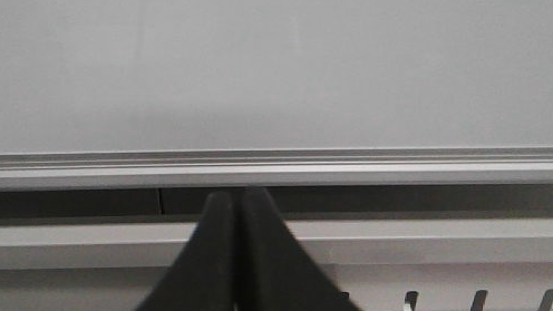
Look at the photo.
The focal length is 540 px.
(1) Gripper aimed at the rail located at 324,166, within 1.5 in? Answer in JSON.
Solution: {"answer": false}
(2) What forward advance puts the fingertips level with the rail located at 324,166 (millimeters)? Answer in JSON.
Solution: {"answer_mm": 132}
